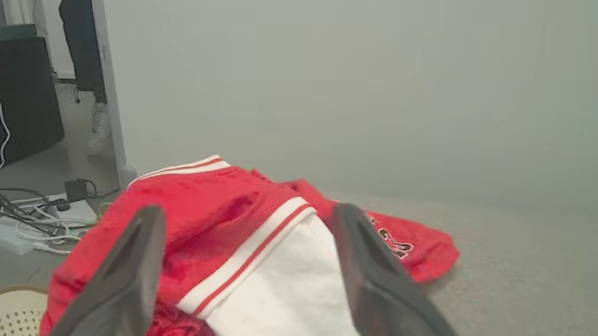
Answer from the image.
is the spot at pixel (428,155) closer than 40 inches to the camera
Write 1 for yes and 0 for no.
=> 1
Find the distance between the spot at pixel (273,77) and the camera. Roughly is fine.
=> Maybe 80 centimeters.
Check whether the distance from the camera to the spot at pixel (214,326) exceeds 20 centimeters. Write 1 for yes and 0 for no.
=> 1
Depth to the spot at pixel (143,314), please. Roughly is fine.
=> The depth is 8 centimeters.
